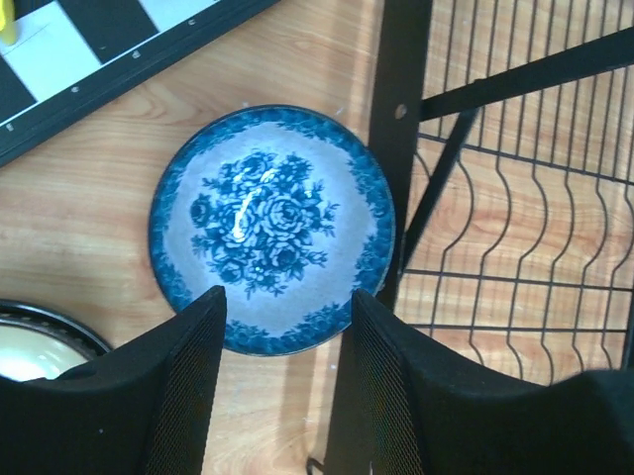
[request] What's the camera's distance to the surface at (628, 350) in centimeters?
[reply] 38.3
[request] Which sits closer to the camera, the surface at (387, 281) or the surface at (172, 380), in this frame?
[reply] surface at (172, 380)
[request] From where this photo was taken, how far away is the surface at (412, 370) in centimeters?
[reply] 7.9
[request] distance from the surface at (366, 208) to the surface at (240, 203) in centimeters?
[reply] 6.9
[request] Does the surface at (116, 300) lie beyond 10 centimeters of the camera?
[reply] Yes.
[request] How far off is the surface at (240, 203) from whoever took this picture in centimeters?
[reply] 23.7
